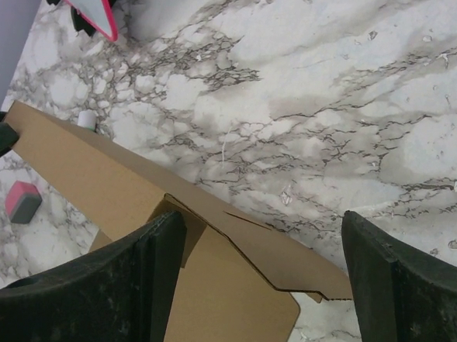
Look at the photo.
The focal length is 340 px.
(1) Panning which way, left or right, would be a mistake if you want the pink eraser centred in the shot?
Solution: Right.
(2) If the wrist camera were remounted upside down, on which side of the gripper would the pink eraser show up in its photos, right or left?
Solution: Right.
